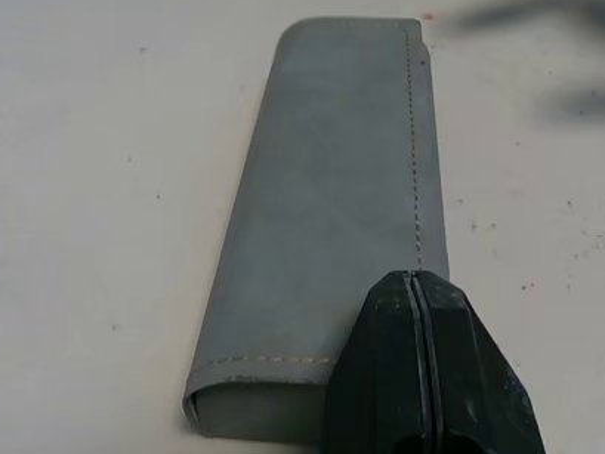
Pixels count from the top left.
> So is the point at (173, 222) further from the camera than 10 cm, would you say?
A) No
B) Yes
B
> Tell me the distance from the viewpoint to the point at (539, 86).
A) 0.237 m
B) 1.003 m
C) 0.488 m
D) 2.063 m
A
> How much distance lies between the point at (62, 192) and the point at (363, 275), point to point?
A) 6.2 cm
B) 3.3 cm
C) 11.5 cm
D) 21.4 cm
C
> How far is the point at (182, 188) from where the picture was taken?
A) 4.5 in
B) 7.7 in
B
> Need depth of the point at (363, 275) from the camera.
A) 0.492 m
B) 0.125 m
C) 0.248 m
B
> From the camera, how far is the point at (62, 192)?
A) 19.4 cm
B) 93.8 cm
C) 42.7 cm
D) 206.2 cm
A
